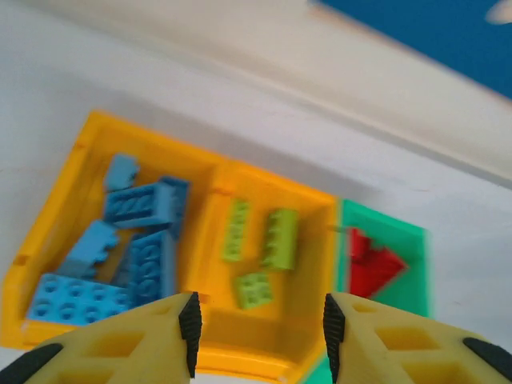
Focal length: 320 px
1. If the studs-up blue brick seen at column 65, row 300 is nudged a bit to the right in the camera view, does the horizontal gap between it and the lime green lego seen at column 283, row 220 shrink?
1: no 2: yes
2: yes
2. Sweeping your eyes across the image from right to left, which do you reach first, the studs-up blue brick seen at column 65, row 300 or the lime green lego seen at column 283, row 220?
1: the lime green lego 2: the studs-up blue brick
1: the lime green lego
